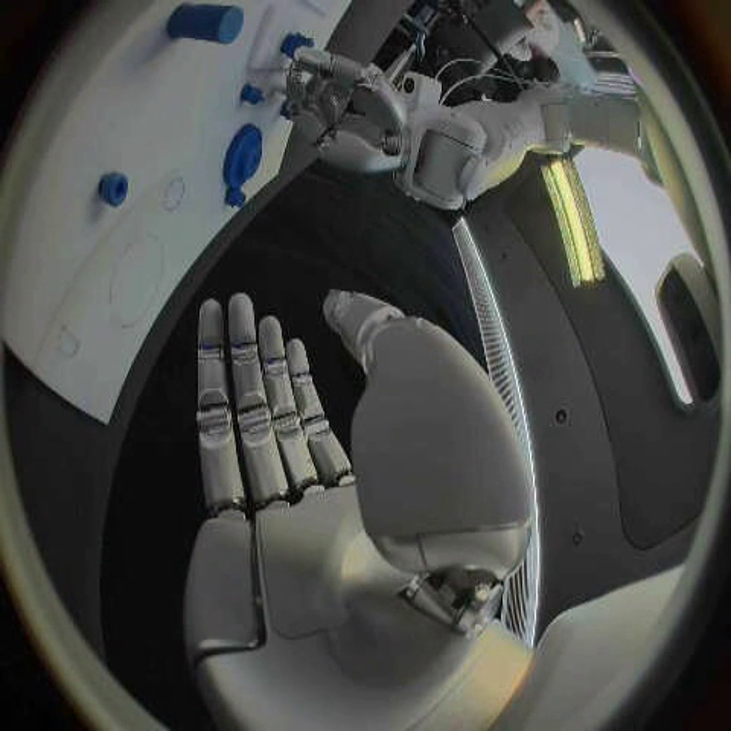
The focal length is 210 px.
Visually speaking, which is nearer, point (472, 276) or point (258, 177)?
point (258, 177)

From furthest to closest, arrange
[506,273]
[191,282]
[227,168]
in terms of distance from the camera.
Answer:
[506,273] > [191,282] > [227,168]

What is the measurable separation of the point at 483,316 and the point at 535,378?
0.683 m

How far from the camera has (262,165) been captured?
0.235 m

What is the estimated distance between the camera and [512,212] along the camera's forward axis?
5.067 ft

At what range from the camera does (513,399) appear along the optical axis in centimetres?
125.5

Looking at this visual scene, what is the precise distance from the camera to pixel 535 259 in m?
1.286

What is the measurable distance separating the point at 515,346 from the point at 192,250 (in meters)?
1.856

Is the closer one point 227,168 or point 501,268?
point 227,168

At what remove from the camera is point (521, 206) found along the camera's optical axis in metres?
1.434

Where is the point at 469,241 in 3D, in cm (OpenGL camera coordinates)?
(133.6, 121.7, -211.5)

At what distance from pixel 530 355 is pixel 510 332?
0.816 feet

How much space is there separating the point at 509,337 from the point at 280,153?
5.881ft

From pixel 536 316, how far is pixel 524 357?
0.291 metres

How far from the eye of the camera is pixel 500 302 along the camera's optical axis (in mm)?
1581

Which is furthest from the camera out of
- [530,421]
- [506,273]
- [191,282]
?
[506,273]

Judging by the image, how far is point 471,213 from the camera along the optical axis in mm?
2170

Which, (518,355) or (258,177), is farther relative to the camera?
(518,355)

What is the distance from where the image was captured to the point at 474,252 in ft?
6.610

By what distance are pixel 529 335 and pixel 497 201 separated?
1443 millimetres

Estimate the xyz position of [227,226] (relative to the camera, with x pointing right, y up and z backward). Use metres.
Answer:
(-0.207, 0.176, -0.254)

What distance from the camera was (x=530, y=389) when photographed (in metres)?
1.176

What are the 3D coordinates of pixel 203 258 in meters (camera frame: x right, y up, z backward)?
(-0.221, 0.123, -0.225)
